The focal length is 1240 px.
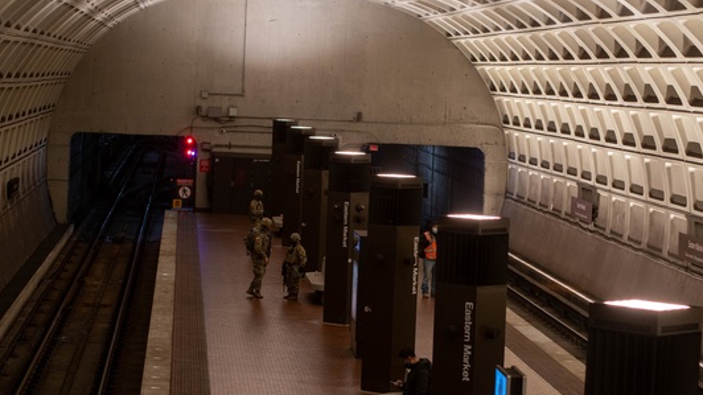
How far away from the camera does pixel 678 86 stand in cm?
2251

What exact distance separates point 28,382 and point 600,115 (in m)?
13.6

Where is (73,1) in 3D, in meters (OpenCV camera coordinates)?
(-5.36, -3.79, 24.63)

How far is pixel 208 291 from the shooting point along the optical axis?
953 inches

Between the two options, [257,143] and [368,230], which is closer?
[368,230]

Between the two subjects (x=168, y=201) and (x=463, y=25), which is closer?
(x=463, y=25)

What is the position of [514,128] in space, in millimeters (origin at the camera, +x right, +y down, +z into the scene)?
(4953, -2089, 37518)

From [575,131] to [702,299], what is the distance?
8.28 meters

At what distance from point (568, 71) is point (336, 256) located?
34.6 ft

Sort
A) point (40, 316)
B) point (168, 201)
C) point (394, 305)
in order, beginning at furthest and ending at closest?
1. point (168, 201)
2. point (40, 316)
3. point (394, 305)

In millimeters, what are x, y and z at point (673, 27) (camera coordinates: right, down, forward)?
(5580, -2964, 21213)

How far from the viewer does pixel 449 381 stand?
1213 cm

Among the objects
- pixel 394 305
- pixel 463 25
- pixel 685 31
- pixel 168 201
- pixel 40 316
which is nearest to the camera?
pixel 394 305

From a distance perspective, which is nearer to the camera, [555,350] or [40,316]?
[555,350]

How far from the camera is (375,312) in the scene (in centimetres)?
1662

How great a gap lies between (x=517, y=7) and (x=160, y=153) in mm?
48039

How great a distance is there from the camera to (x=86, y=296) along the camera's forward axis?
30957 mm

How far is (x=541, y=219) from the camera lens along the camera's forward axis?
3514cm

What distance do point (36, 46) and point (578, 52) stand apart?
11482mm

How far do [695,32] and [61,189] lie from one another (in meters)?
23.2

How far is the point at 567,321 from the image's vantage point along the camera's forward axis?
29.0 metres

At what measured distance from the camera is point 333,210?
20.6 metres

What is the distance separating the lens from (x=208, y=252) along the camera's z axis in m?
29.6
